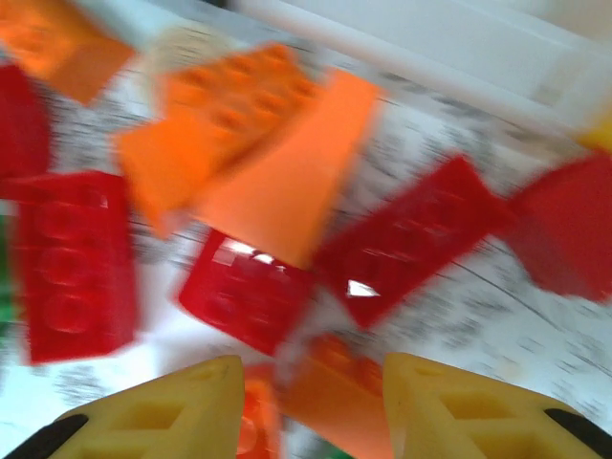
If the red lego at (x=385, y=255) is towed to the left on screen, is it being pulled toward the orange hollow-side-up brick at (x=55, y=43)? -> Yes.
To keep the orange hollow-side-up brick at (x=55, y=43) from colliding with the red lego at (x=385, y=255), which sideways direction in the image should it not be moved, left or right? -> Right.
